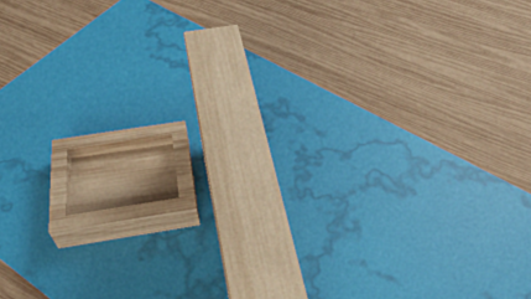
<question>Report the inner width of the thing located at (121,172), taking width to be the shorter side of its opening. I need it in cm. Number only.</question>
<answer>4.8</answer>
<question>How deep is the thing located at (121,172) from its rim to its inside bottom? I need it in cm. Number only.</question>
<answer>0.9</answer>
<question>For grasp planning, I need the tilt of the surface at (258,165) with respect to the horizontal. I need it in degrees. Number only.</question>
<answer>0</answer>
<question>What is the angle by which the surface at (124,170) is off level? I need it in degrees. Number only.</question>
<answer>0</answer>
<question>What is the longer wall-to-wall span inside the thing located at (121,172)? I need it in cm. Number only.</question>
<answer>6.3</answer>
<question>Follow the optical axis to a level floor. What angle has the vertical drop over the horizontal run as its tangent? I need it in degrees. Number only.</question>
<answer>52</answer>
